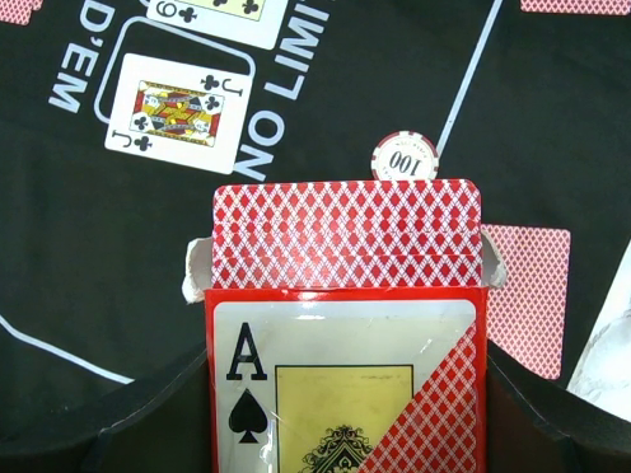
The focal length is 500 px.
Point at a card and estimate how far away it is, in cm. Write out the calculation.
Location: (178, 113)
Edges: (168, 160), (188, 65)
Size in pixels = √((188 - 168)² + (160 - 65)²) = 97 px
True size ≈ 6.2 cm
Depth = focal length × true size / size in pixels = 500 × 6.2 / 97 = 32.0 cm
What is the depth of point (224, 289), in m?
0.113
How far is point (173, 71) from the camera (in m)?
0.314
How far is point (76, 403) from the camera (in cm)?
32.2
